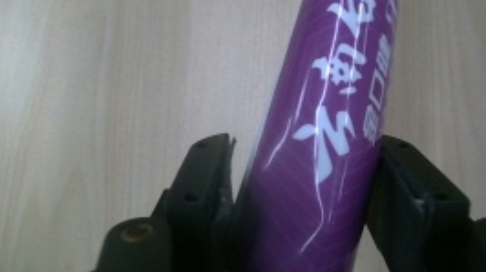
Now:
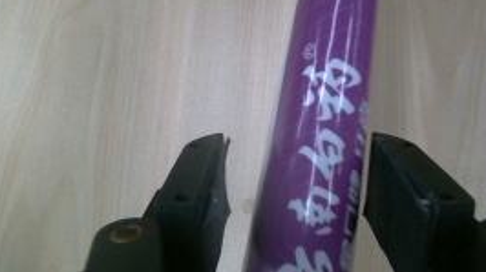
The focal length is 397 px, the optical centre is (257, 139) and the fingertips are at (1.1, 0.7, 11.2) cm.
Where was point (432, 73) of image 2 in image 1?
[475, 40]
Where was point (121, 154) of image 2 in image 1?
[130, 146]
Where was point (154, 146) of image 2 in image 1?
[164, 137]
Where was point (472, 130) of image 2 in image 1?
out of view
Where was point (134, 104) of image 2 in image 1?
[141, 93]
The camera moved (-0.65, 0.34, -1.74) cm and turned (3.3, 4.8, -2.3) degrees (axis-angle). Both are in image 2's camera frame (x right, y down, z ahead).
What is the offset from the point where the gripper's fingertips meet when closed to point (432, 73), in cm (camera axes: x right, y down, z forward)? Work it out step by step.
In image 1: (475, 40)
Lens distortion: small
Without the rotation = (475, 40) rotated by (-3.3, -4.8, 2.3) degrees = (434, 75)
Shift in x = 434 - 432 = 2 px, too small to triangulate
Estimated depth ~ 16.9 cm
Right of the camera = (x - centre x) * depth / focal length = (432 - 257) * 16.9 / 397 = 7.4 cm
Down from the camera = (y - centre y) * depth / focal length = (73 - 139) * 16.9 / 397 = -2.8 cm
From the fingertips = (right, down, depth) - fingertips = (7.4, -2.8, 16.9) - (1.1, 0.7, 11.2) = (6.3, -3.5, 5.7) cm
Between the fingers? no
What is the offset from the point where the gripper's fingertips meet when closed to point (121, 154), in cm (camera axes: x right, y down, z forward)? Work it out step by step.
In image 1: (130, 146)
Lens distortion: small
Without the rotation = (130, 146) rotated by (-3.3, -4.8, 2.3) degrees = (91, 164)
Shift in x = 91 - 121 = -30 px
Pixels from centre = 91 - 257 = -166 px
Depth = (focal length * move right - pixels from centre * move ahead) / shift = (397 * (-0.65) - (-166) * (-1.74)) / (-30) = (-258.05 - 288.84) / (-30) = -546.89 / (-30) = 18.2 cm
Right of the camera = (x - centre x) * depth / focal length = (121 - 257) * 18.2 / 397 = -6.2 cm
Down from the camera = (y - centre y) * depth / focal length = (154 - 139) * 18.2 / 397 = 0.7 cm
From the fingertips = (right, down, depth) - fingertips = (-6.2, 0.7, 18.2) - (1.1, 0.7, 11.2) = (-7.3, 0.0, 7.0) cm
Between the fingers? no
